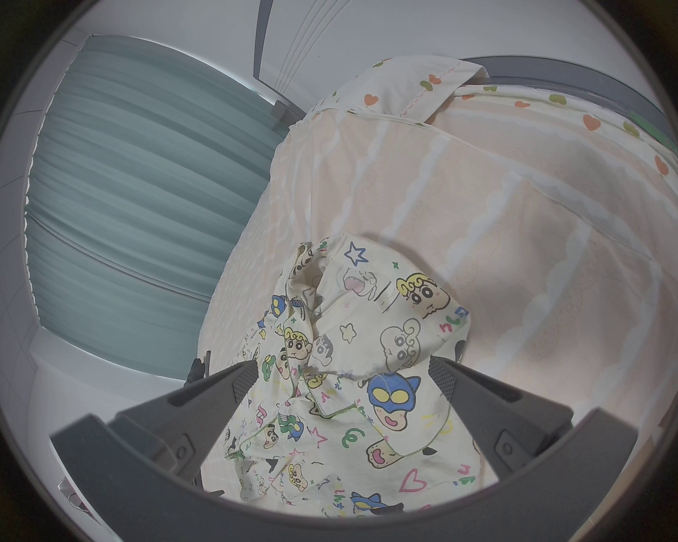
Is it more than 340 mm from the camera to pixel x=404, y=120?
no
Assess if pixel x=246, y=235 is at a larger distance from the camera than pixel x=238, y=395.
yes
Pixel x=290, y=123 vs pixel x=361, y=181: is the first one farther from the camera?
yes
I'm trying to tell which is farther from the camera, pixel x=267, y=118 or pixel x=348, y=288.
pixel x=267, y=118
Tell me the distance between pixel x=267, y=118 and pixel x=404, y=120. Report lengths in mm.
1502 mm
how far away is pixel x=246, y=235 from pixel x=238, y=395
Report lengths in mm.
1058 mm
